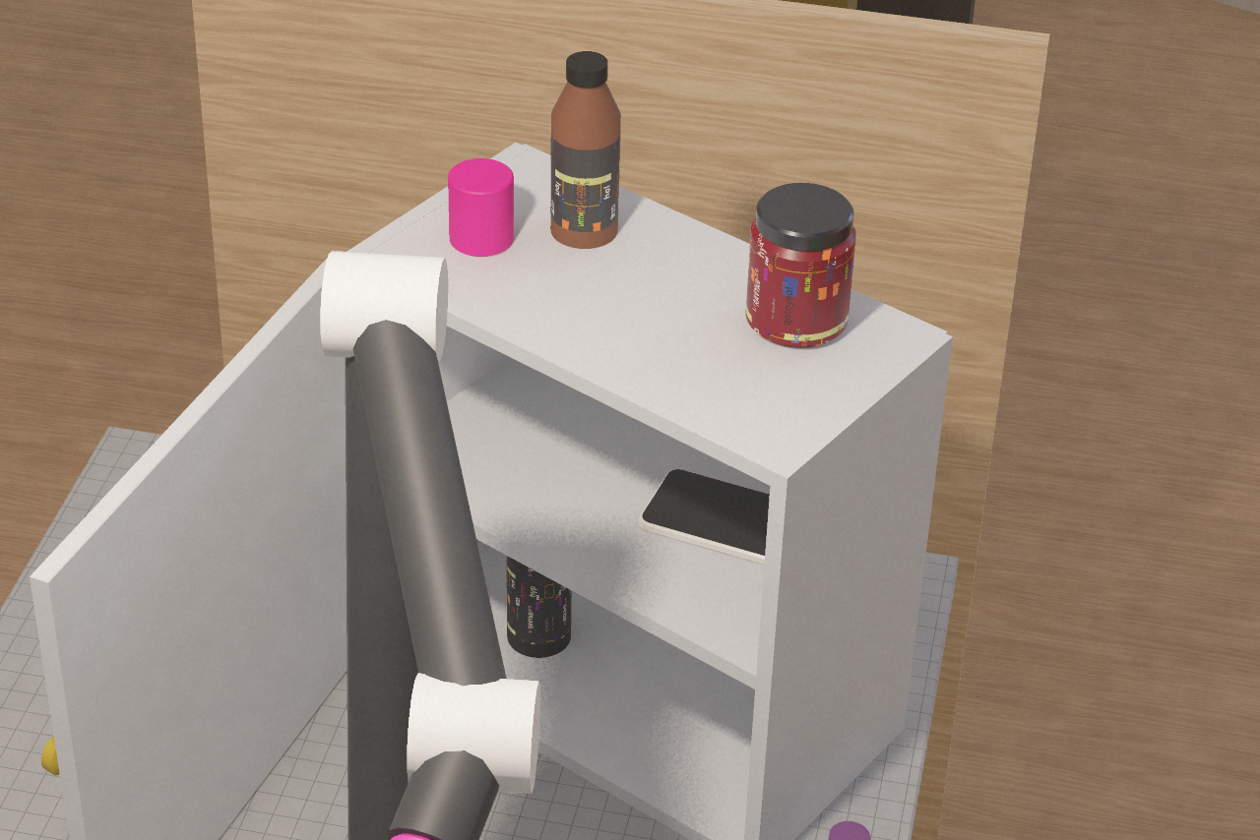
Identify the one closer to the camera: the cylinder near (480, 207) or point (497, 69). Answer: the cylinder near (480, 207)
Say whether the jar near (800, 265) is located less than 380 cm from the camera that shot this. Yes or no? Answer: yes
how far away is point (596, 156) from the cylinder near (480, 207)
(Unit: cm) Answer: 9 cm
